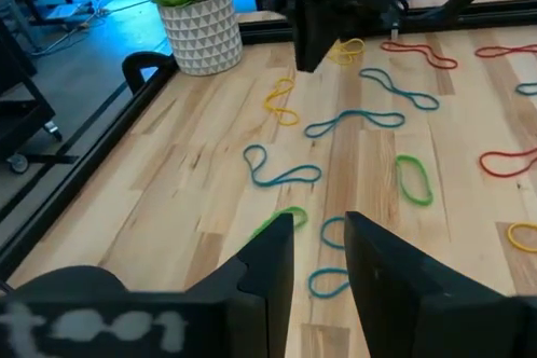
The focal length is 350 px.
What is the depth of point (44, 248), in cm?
39.2
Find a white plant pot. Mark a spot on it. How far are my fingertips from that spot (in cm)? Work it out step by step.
Where the fingertips would meet: pixel (322, 228), depth ≈ 11.0 cm
White plant pot: pixel (200, 24), depth ≈ 59.0 cm
Forward = object depth − fingertip depth = 59.0 − 11.0 = 48.0 cm
Right of the fingertips ≈ -16.3 cm
Down from the fingertips ≈ -26.2 cm
Straight-line distance = √(forward² + right² + down²) = √(48.0² + (-16.3)² + (-26.2)²) = 57.1 cm
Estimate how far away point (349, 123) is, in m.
0.48
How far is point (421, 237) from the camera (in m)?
0.33
